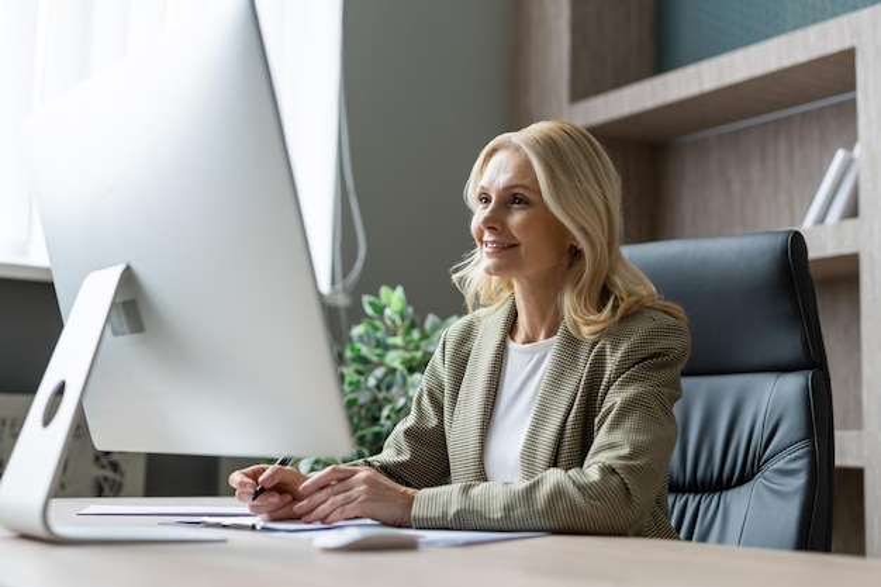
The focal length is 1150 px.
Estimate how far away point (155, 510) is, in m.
1.468
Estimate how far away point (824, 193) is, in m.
2.842
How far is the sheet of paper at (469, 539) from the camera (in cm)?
118.6
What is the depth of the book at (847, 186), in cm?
281.4
